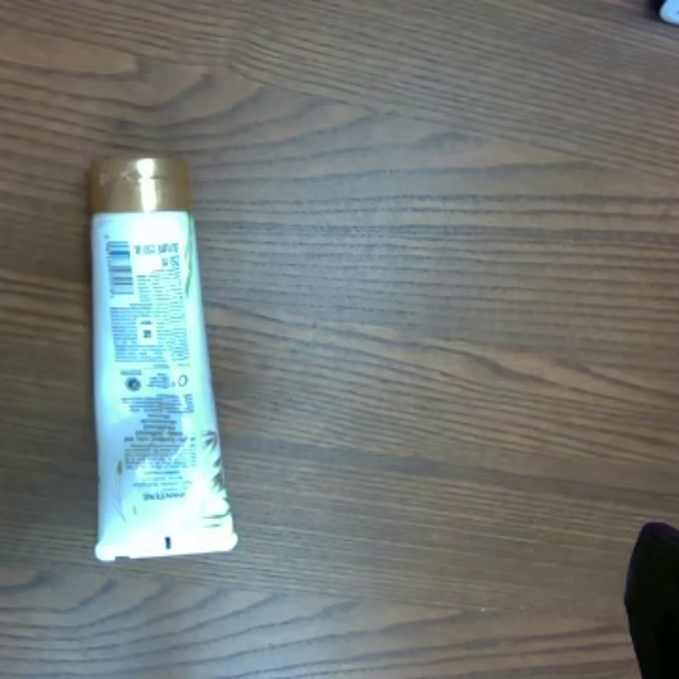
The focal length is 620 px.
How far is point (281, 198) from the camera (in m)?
0.339
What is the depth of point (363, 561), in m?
0.367
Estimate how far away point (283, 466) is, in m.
0.354
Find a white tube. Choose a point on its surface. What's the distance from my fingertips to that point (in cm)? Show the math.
Where the fingertips would meet: pixel (288, 558), depth ≈ 9.5 cm
White tube: pixel (165, 502), depth ≈ 32.5 cm
Forward = object depth − fingertip depth = 32.5 − 9.5 = 23.0 cm
Right of the fingertips ≈ -6.8 cm
Down from the fingertips ≈ 5.2 cm
Straight-line distance = √(forward² + right² + down²) = √(23.0² + (-6.8)² + 5.2²) = 24.5 cm
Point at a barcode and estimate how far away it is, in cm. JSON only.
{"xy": [117, 248], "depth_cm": 29.0}
